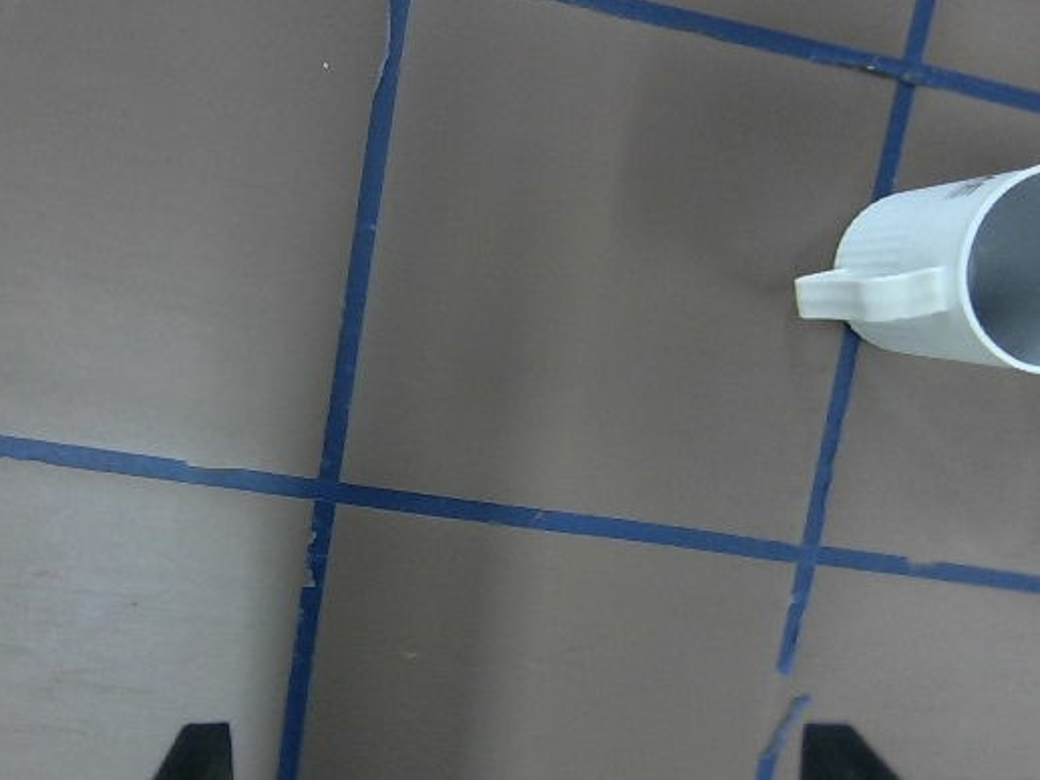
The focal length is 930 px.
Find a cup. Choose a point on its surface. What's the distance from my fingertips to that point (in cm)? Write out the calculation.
Where the fingertips would meet: at (510, 748), depth ≈ 16.0 cm
Cup: at (958, 270), depth ≈ 35.4 cm
Ahead = object depth - fingertip depth = 35.4 - 16.0 = 19.4 cm
Right of the fingertips ≈ 18.5 cm
Down from the fingertips ≈ -11.2 cm
Distance = √(ahead² + right² + down²) = √(19.4² + 18.5² + (-11.2)²) = 29.1 cm
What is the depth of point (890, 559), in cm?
47.2
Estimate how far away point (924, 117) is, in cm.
44.4
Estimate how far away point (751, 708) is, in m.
0.472
